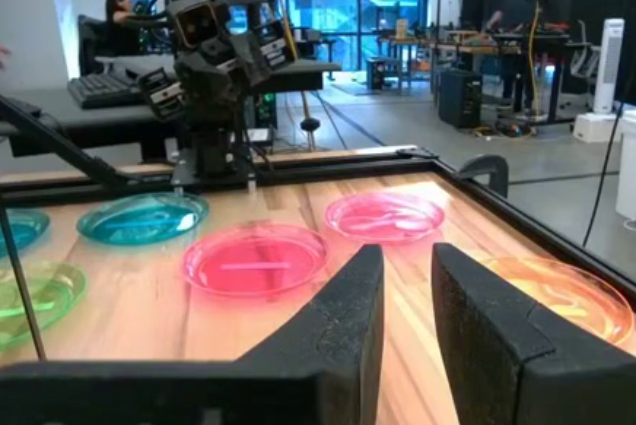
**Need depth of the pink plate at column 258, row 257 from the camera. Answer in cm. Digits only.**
52.4

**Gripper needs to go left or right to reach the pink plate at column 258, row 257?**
left

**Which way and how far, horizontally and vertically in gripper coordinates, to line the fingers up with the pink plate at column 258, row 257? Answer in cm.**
13.0 left / 20.7 down

